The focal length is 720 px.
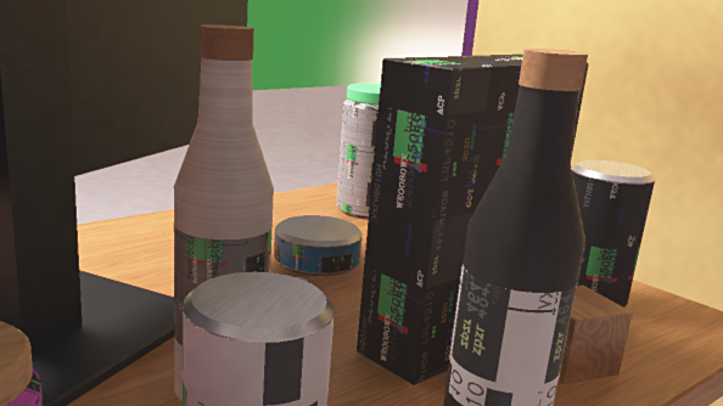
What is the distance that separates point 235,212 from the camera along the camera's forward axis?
1.326 feet

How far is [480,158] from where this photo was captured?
47.6 cm

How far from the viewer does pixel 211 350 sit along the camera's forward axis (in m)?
0.319

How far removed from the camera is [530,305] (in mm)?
373

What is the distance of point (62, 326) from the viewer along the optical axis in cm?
48.8

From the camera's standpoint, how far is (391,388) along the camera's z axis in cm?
48.7

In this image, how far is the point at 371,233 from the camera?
19.76 inches

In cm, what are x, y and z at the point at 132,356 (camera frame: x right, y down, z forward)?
(-15.8, 10.6, 48.0)

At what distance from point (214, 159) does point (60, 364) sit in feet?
0.601

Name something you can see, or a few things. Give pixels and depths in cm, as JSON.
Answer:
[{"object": "bottle", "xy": [517, 283], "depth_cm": 37.0}, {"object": "can", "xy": [317, 244], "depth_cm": 65.5}]

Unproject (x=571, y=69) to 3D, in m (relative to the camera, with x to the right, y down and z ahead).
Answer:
(0.099, -0.063, 0.355)

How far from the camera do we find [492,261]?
37.4cm
